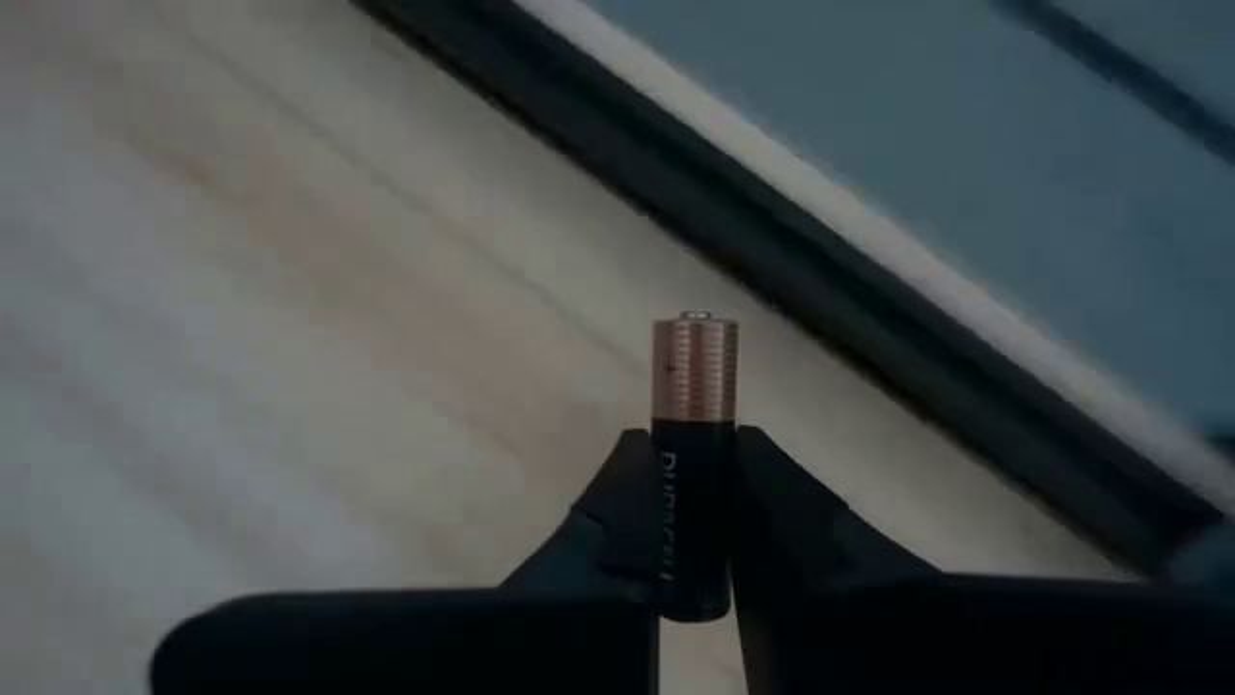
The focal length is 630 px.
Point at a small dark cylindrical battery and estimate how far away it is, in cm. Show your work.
Pixel: (691, 338)
Endpoints: (687, 620), (696, 312)
Apparent size = √((696 − 687)² + (620 − 312)²) = 308 px
Physical size ≈ 4.7 cm
Distance = focal length × physical size ÷ apparent size = 630 × 4.7 ÷ 308 = 9.6 cm
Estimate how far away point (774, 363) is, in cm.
15.8
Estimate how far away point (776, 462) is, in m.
0.090
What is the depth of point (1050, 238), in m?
0.167
